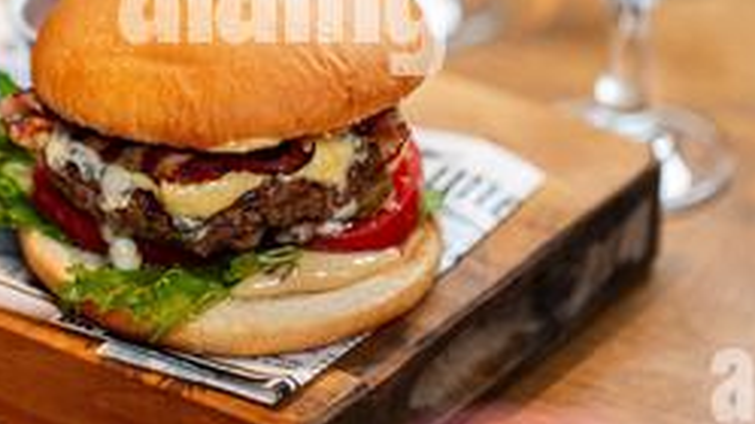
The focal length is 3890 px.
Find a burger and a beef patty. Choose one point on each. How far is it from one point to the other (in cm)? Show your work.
Burger: at (219, 152), depth ≈ 103.8 cm
Beef patty: at (192, 168), depth ≈ 103.5 cm
Offset across the image ≈ 0.8 cm
Depth offset = 103.8 − 103.5 = 0.3 cm
Distance = √(offset across the image² + depth offset²) = √(0.8² + 0.3²) = 0.9 cm
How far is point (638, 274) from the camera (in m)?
1.154
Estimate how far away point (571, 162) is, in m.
1.145
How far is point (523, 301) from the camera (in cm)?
109.6
